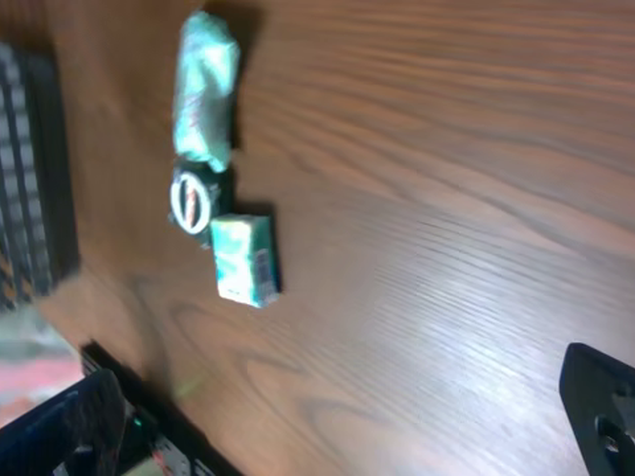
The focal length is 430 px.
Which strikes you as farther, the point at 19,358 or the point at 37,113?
the point at 19,358

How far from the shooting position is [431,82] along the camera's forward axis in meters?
0.25

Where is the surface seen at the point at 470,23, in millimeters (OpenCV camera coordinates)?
(84, -118, 231)

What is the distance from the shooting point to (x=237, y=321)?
438 millimetres

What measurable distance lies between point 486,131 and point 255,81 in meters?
0.19

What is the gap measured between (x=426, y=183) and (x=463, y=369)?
128 millimetres

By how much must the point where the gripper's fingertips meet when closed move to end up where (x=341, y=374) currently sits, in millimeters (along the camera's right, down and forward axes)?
(19, 81, 267)

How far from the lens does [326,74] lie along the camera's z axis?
0.30 m

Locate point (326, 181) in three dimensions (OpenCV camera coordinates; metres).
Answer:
(0.007, -0.042, 0.322)

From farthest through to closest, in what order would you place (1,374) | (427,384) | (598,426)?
(1,374) → (427,384) → (598,426)

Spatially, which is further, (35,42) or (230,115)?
(35,42)

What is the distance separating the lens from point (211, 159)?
0.35 meters

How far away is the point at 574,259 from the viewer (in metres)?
0.23

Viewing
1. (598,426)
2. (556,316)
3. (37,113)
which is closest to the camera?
(598,426)

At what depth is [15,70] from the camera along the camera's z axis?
1.683 ft

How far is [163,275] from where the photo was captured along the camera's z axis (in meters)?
0.51

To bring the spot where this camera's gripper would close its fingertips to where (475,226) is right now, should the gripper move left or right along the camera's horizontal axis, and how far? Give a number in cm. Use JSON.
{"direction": "right", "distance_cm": 9.4}

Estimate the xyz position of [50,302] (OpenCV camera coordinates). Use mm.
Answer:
(-489, 118, 796)

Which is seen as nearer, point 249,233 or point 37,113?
point 249,233

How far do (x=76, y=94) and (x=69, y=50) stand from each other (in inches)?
1.98

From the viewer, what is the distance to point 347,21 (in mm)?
278

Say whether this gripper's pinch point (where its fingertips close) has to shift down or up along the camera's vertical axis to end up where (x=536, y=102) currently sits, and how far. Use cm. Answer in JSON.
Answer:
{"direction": "up", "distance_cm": 10.6}

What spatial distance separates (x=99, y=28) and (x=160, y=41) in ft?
0.37

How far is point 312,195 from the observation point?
1.092ft

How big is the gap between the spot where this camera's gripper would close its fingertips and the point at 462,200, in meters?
0.19

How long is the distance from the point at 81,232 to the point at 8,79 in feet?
0.71

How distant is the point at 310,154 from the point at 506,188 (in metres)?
0.14
